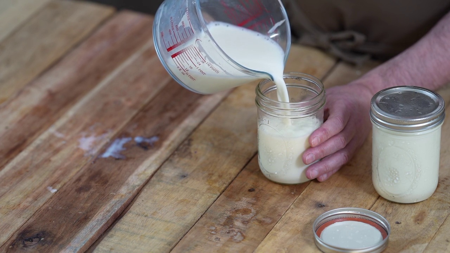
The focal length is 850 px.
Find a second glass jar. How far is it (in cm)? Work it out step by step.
Location: (288, 126)
Edge pixels: (277, 182), (298, 73)
Size in pixels = √((298 - 277)² + (182 - 73)²) = 111 px
True size ≈ 13.3 cm
Distance from the camera = focal length × true size / size in pixels = 850 × 13.3 / 111 = 101.8 cm
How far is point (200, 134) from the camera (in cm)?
115.4
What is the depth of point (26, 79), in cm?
129.7
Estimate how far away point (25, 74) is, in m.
1.307
